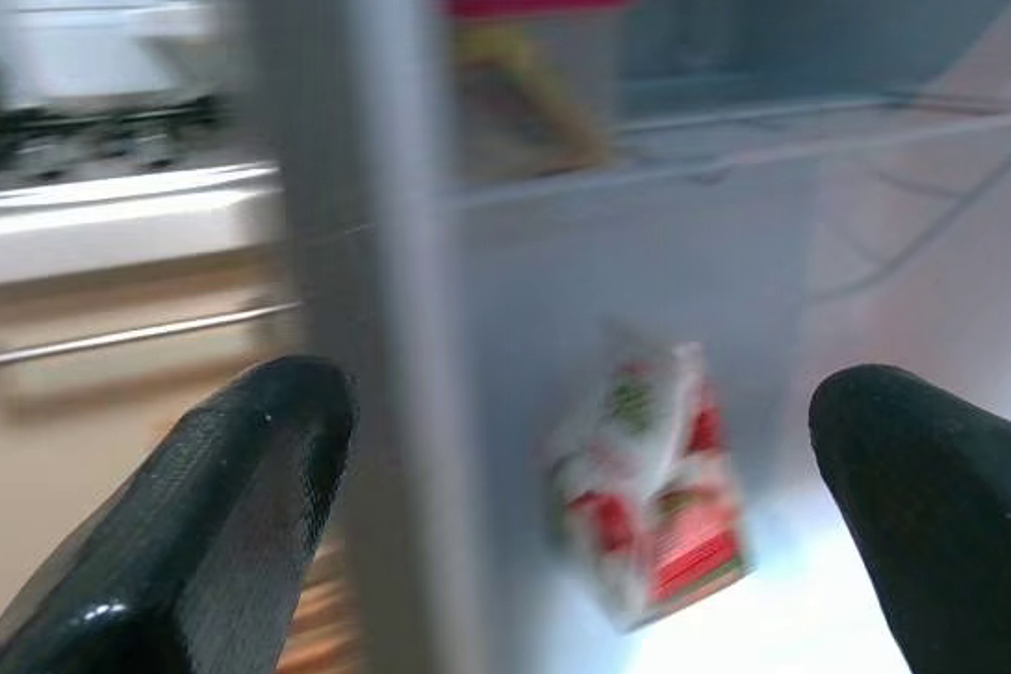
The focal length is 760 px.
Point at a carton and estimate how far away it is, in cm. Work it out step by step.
Position in the image: (652, 491)
Edge pixels: (612, 369), (672, 612)
Span in the image = √((672 − 612)² + (612 − 369)²) = 250 px
Physical span ≈ 10.6 cm
Distance = focal length × physical span / span in the image = 760 × 10.6 / 250 = 32.2 cm
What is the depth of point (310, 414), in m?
0.085
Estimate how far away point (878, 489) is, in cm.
8.7
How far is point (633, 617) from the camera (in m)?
0.308
